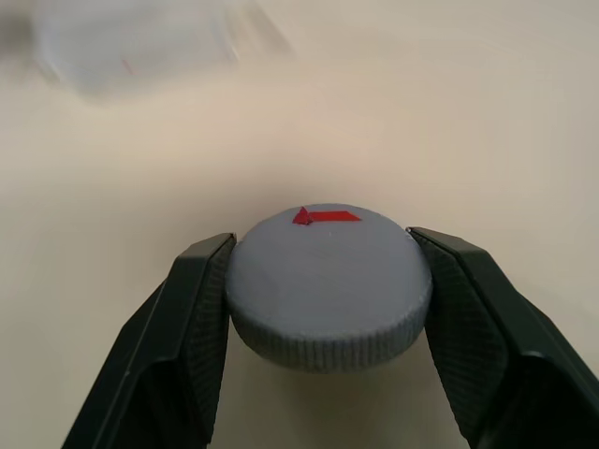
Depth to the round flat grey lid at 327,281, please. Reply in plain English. 77 millimetres or so.
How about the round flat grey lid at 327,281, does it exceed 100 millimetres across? Nope.
